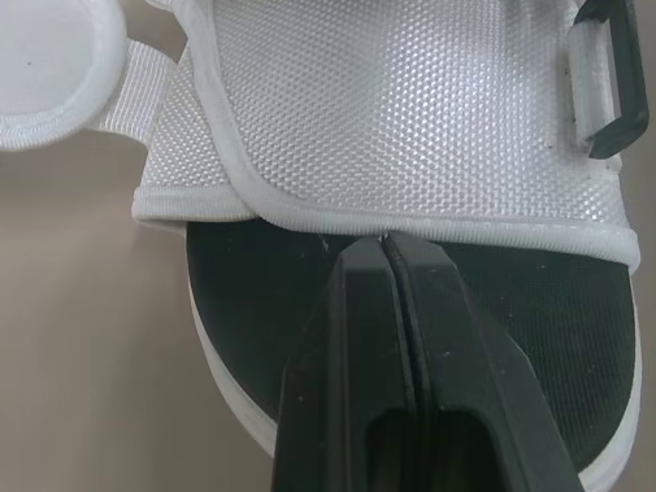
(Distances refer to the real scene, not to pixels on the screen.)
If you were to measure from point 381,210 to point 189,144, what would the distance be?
4.6cm

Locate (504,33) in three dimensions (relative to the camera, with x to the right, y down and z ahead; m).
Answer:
(0.039, -0.047, 0.110)

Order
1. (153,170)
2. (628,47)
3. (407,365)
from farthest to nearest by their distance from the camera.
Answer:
(153,170), (628,47), (407,365)

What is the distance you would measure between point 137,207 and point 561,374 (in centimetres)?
9.3

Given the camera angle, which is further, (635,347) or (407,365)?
(635,347)

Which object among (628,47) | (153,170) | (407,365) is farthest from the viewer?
(153,170)

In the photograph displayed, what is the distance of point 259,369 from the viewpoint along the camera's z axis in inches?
3.71

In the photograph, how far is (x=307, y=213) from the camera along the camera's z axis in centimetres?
10.0

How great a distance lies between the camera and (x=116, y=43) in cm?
11.1

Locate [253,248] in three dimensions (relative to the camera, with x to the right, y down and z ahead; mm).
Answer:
(-15, 0, 103)

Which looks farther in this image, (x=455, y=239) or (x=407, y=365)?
(x=455, y=239)

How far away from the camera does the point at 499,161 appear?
10.1 centimetres

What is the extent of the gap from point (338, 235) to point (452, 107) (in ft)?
0.12

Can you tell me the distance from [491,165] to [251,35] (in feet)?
0.20

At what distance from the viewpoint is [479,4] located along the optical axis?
0.11 m

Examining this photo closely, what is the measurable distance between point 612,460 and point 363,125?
0.263 ft

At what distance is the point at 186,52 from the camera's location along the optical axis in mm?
118

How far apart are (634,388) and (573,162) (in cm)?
4.6

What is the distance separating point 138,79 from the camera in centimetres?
11.2

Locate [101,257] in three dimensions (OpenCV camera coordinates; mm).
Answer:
(-59, 3, 133)

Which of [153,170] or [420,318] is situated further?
[153,170]

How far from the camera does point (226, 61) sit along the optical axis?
0.12 metres

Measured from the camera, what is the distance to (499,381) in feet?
0.19
